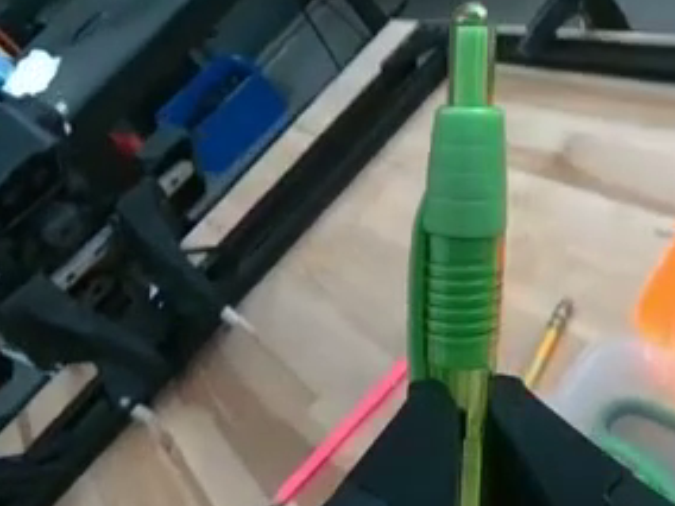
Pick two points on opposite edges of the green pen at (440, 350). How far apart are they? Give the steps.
Real span: about 1.2 cm
Opposite edges: (407, 349), (495, 354)
Apparent span = sqrt((495 - 407)^2 + (354 - 349)^2) = 88 px
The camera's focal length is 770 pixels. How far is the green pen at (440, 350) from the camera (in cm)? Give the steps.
Distance = focal length * real span / apparent span = 770 * 1.2 / 88 = 10.5 cm
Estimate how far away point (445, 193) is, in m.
0.10
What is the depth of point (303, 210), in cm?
67.7
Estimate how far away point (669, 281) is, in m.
0.37
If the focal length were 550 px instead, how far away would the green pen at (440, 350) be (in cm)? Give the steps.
Distance = focal length * real span / apparent span = 550 * 1.2 / 88 = 7.5 cm
